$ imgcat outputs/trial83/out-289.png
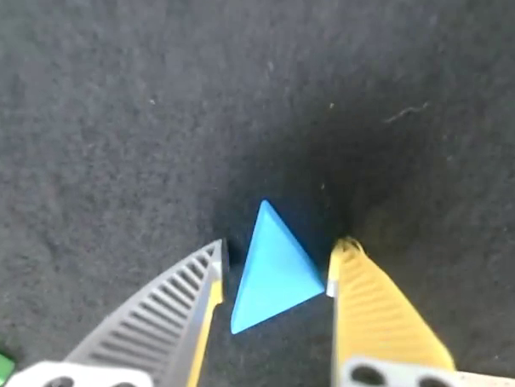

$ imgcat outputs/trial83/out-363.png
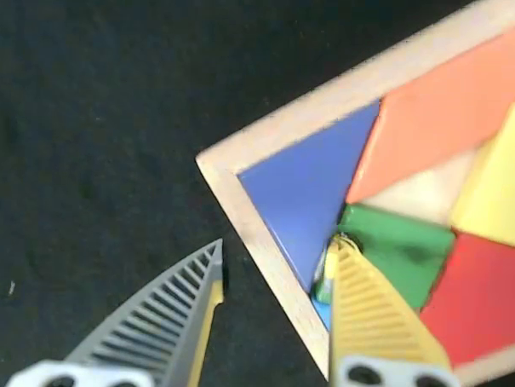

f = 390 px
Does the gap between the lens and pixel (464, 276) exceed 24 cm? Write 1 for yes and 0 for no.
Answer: 0
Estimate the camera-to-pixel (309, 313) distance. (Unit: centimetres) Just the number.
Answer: 13.5
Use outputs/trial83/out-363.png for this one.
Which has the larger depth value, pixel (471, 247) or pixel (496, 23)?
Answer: pixel (471, 247)
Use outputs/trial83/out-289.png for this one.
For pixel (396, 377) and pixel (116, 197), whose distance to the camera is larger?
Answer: pixel (116, 197)
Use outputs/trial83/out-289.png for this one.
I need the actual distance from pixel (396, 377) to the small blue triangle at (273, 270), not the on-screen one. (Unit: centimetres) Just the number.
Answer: 4.6
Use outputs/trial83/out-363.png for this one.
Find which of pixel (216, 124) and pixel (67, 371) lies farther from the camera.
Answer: pixel (216, 124)
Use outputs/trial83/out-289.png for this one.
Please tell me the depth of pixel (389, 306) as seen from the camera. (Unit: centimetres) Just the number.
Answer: 9.3
